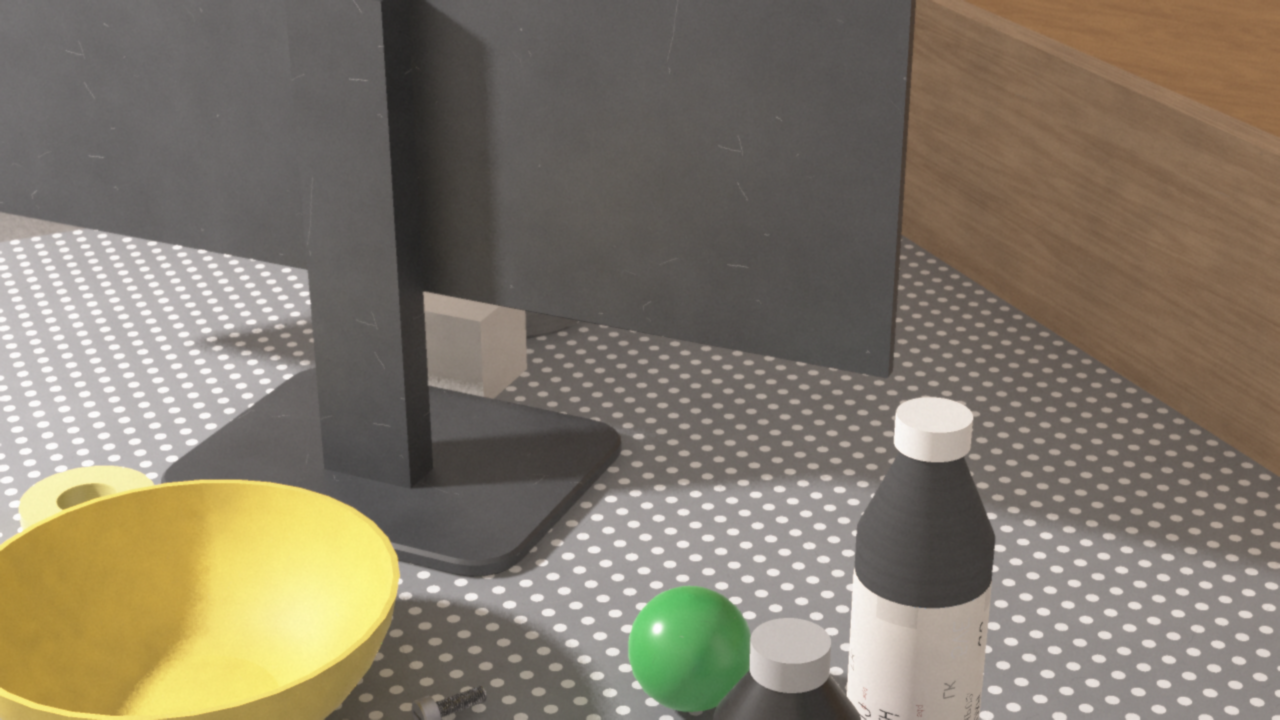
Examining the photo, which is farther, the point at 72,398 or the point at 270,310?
the point at 270,310

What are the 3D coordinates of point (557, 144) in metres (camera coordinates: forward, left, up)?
(0.950, 0.041, 0.106)

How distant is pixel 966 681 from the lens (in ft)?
2.583

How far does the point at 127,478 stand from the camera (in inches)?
40.87

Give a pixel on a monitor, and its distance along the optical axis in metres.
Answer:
(482, 197), 0.982 metres

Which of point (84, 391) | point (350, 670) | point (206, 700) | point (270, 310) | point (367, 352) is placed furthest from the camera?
point (270, 310)

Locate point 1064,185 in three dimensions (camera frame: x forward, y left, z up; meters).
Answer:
(1.208, -0.266, 0.110)

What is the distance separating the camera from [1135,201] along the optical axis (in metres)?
1.147

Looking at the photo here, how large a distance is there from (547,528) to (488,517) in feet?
0.104

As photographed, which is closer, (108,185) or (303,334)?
(108,185)

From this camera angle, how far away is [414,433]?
1.038 m

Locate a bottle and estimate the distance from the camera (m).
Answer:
[922, 576], 0.759 m

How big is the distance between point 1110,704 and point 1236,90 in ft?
10.190

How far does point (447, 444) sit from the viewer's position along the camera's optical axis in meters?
1.091

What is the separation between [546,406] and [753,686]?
0.456 m

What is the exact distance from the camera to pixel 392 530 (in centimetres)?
100.6

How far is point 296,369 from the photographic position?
120.1cm

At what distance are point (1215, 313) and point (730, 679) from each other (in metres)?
0.413

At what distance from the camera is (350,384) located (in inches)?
40.68
